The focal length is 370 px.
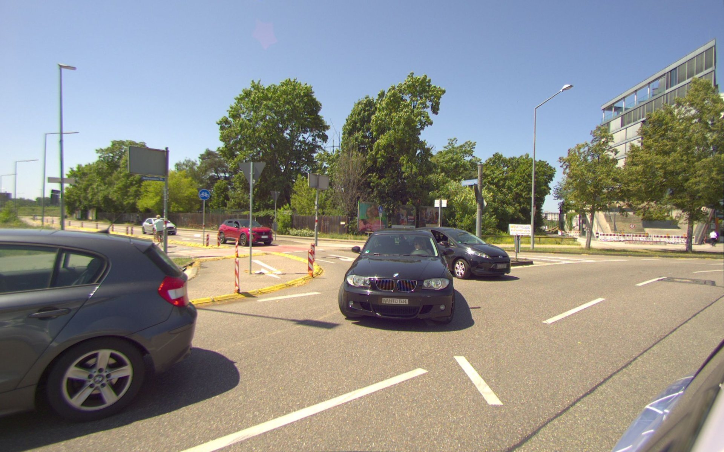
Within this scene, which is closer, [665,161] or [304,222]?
[665,161]

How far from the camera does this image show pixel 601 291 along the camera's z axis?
8.55 metres

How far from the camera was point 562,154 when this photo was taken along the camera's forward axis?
2776 centimetres

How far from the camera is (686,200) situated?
95.8 feet

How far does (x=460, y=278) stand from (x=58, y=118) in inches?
747

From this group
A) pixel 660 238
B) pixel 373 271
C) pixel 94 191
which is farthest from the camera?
pixel 94 191

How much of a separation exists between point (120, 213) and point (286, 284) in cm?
7360

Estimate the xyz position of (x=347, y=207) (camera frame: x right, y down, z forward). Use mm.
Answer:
(-959, -1267, 35107)

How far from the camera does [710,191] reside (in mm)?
25854

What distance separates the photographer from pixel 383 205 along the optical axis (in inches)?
1434

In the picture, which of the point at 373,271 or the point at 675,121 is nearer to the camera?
the point at 373,271

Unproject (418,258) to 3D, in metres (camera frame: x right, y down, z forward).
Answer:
(0.98, 0.57, 6.03)

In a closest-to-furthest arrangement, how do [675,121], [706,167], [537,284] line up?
[537,284] → [706,167] → [675,121]

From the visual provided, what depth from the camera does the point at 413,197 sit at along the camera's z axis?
1411 inches

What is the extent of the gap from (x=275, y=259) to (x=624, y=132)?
289 ft

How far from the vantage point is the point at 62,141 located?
17.3 metres

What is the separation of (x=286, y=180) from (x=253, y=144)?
6222mm

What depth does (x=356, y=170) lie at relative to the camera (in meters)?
35.7

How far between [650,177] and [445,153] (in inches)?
1424

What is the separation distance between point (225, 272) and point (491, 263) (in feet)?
25.3

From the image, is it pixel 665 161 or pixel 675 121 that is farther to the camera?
pixel 675 121

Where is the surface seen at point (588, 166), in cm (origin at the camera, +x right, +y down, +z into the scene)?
(1669, -383, 2698)

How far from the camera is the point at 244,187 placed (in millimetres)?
54026
